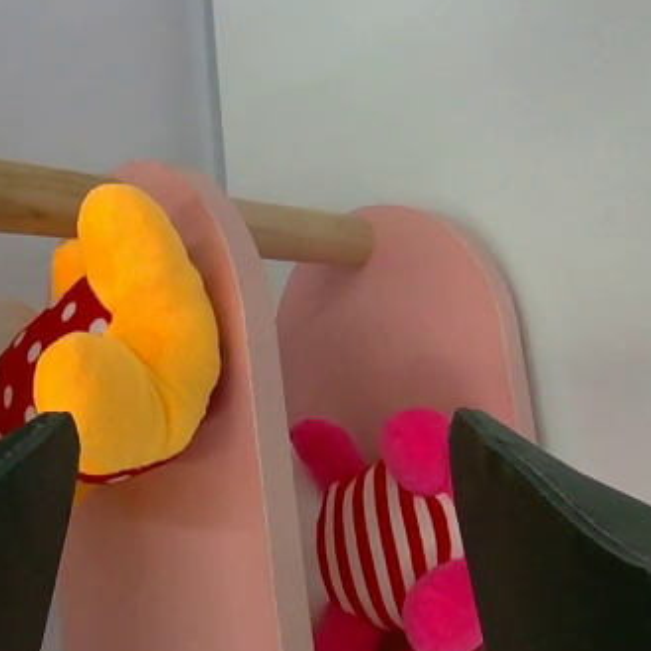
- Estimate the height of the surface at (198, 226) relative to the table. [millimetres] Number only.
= 192
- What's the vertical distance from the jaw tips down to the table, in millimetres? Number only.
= 268
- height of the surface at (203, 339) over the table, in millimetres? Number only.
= 209
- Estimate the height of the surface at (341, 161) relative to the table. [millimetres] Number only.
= 0
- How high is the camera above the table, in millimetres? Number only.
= 361
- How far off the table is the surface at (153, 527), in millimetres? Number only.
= 195
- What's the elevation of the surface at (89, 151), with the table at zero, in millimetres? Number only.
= 105
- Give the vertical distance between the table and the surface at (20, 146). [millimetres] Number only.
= 158
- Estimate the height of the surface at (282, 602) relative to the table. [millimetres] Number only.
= 188
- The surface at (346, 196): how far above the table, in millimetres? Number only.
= 0
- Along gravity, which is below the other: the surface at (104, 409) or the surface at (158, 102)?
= surface at (158, 102)
